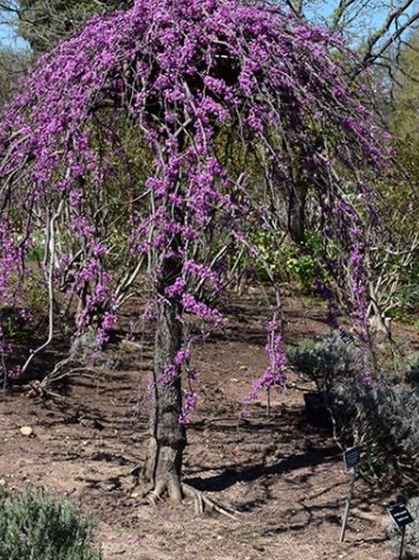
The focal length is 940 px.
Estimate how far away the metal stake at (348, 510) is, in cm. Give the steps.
Opposite edges: (353, 469), (341, 542)
Real size ≈ 35.6 cm
Apparent size = √((353 − 341)² + (542 − 469)²) = 74 px
Depth = focal length × real size / apparent size = 940 × 35.6 / 74 = 452.2 cm
